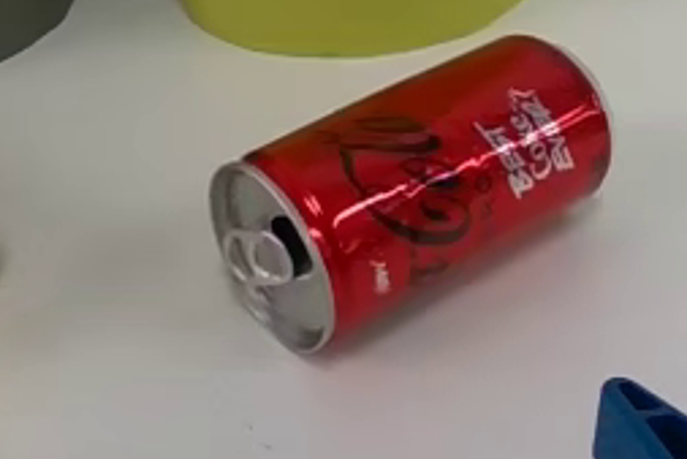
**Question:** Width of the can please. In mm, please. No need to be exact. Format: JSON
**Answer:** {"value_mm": 50}

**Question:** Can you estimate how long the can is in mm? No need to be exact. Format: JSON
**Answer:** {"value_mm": 112}

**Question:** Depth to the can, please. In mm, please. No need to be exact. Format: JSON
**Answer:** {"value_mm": 265}

